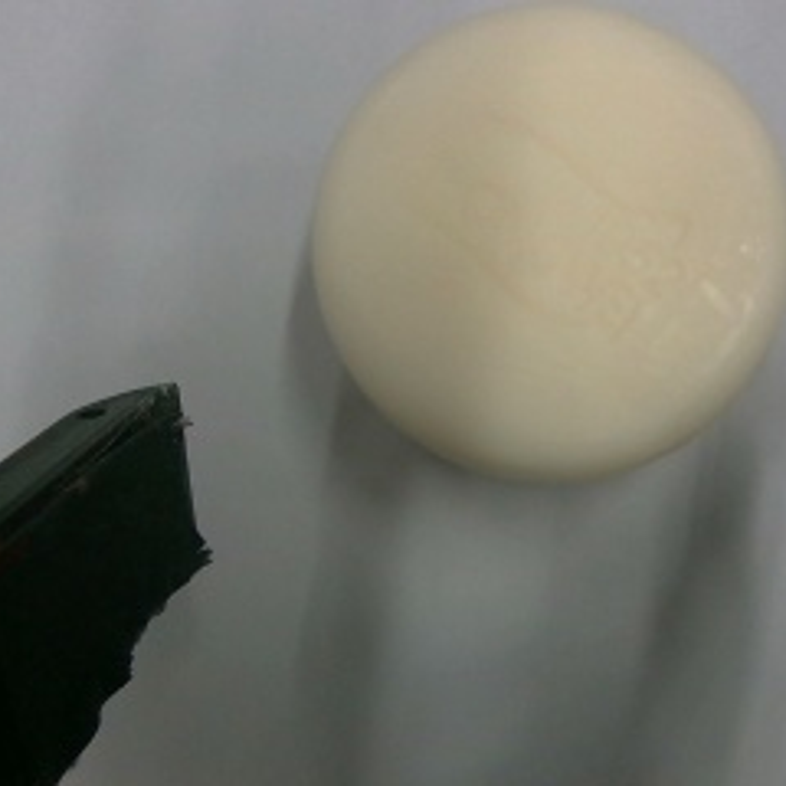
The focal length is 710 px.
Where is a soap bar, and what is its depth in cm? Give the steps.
Position in the image: (555, 237)
Edges: (403, 430), (699, 59)
Size in pixels = sqrt((699 - 403)**2 + (430 - 59)**2) = 475 px
Actual size ~ 6.3 cm
Distance = focal length * actual size / size in pixels = 710 * 6.3 / 475 = 9.4 cm
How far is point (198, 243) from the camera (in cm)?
13.4
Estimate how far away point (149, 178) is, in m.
0.136
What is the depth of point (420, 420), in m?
0.093
